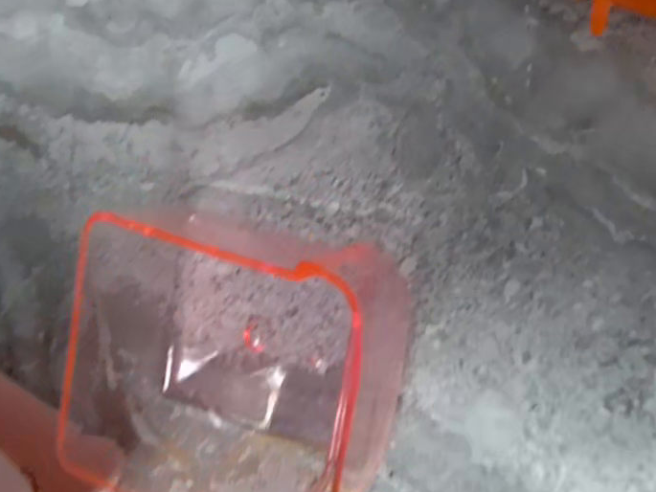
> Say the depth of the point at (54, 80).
16.8 centimetres, roughly.
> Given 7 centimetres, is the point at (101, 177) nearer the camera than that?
no
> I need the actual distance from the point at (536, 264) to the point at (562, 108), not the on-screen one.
Around 3.0 centimetres, point to point.
